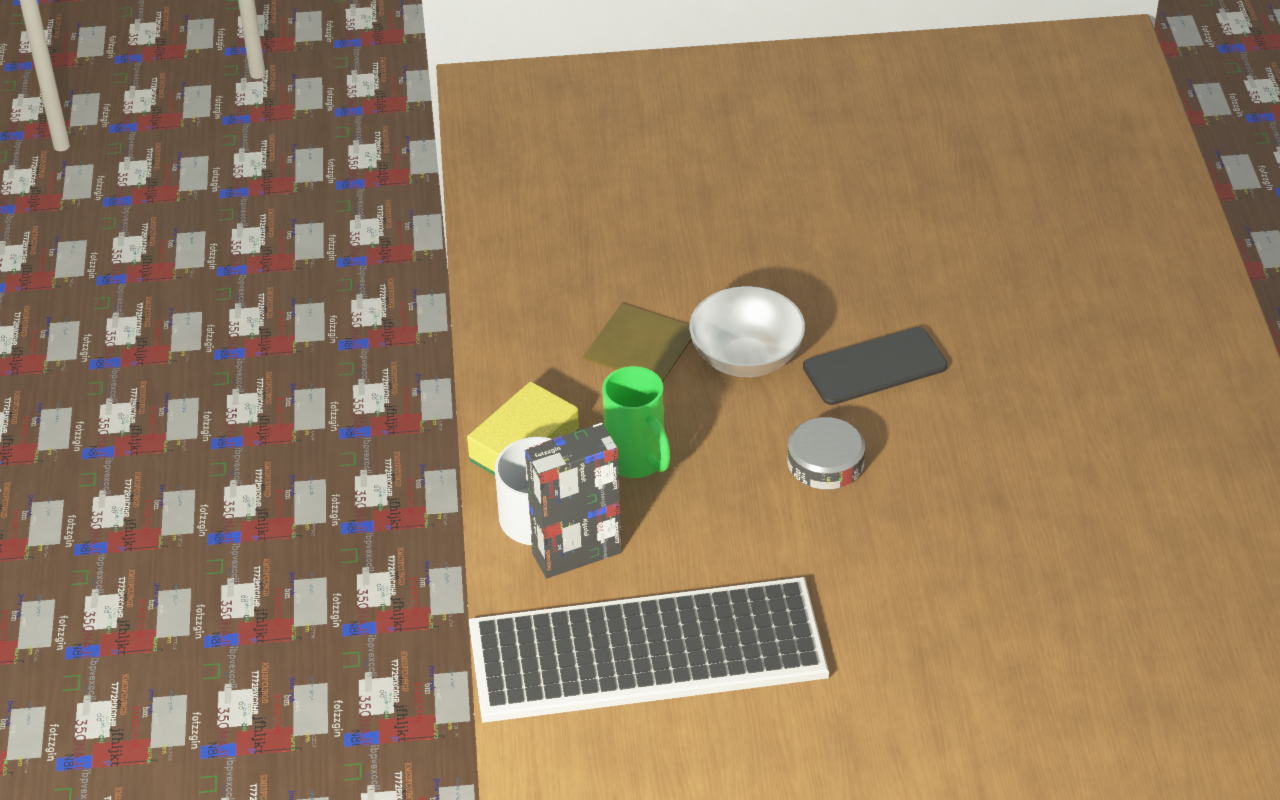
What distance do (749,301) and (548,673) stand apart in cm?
58.3

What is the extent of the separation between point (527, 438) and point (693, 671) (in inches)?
13.06

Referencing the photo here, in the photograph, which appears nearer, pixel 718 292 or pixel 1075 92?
pixel 718 292

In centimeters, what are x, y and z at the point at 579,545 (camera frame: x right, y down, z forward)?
(-6.4, 15.5, 273.9)

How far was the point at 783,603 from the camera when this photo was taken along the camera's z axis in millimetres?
2702

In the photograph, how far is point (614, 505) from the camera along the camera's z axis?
2.719 m

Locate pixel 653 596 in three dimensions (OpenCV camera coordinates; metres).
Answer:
(0.014, 0.207, 2.715)

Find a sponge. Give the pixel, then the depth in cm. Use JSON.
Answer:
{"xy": [521, 423], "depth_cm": 286.1}

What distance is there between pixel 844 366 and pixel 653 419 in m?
0.288

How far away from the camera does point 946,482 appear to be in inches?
111.89

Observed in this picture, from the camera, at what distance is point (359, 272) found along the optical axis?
428.9 centimetres

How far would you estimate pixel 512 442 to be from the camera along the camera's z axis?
2.841 metres

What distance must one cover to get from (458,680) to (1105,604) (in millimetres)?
1234

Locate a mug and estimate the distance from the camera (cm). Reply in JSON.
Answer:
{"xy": [636, 421], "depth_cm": 279.2}

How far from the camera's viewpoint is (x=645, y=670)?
264.2 centimetres

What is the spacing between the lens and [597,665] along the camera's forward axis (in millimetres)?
2648

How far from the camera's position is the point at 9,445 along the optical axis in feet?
13.193

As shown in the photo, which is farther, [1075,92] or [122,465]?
[122,465]

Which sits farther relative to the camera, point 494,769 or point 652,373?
point 652,373
